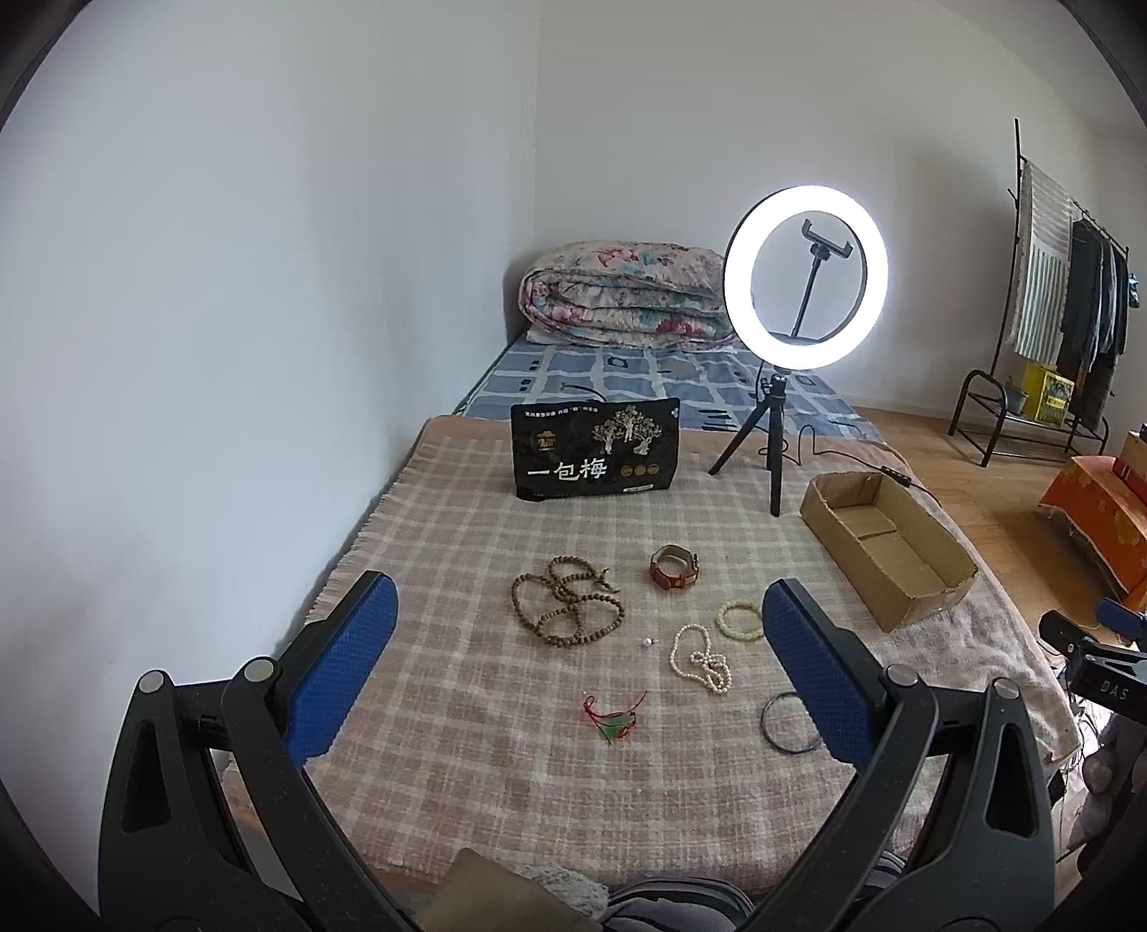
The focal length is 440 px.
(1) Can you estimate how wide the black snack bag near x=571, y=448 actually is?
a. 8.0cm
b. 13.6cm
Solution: b.
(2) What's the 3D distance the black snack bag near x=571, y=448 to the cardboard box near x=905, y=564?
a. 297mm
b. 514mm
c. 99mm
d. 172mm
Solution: b.
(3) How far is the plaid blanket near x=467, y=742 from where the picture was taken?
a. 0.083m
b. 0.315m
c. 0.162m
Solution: b.
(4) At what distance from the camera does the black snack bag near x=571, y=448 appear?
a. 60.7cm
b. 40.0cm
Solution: a.
